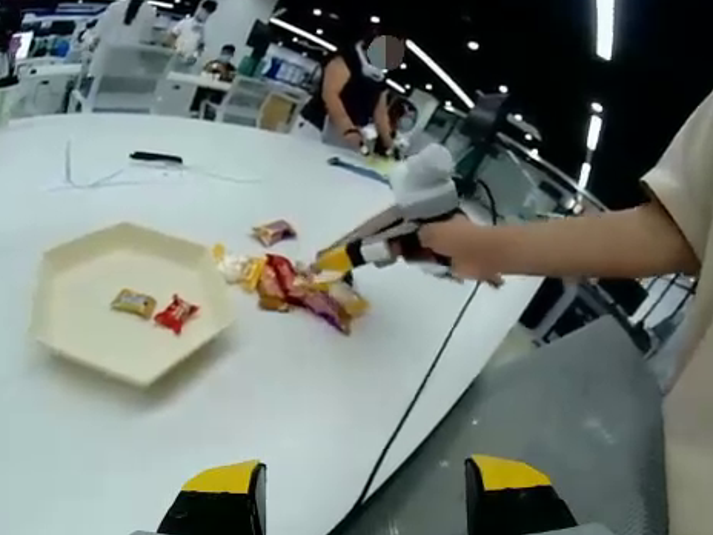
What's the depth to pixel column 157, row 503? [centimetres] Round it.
About 14 cm.
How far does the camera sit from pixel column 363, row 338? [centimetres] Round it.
It's roughly 39 cm from the lens.
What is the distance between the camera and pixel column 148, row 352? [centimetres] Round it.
About 23 cm from the camera.
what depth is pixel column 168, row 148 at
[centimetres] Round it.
Pixel column 168, row 148 sits about 65 cm away.
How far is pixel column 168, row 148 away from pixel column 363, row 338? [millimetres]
Somewhere around 647 mm.
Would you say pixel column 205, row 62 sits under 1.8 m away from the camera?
No.
